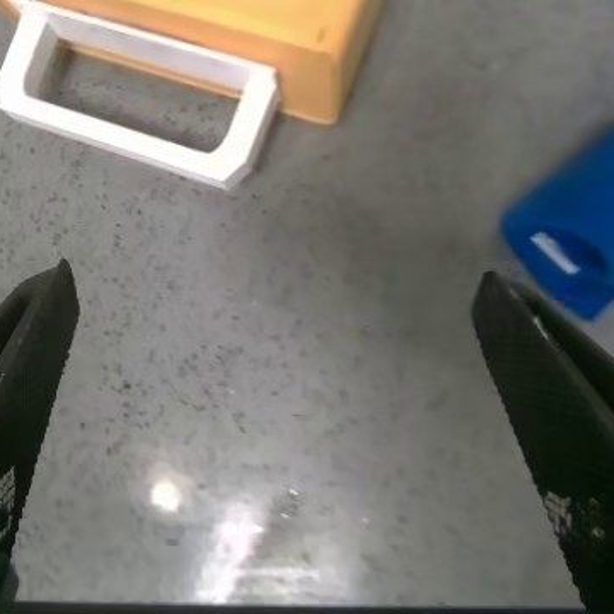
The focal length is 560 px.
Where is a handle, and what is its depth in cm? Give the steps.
Position in the image: (50, 24)
Edge pixels: (118, 152), (154, 35)
Span in the image = √((154 - 118)² + (152 - 35)²) = 122 px
Physical span ≈ 5.9 cm
Depth = focal length · physical span / span in the image = 560 · 5.9 / 122 = 27.1 cm
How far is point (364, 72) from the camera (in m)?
0.306
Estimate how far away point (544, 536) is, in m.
0.270
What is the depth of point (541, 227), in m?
0.265
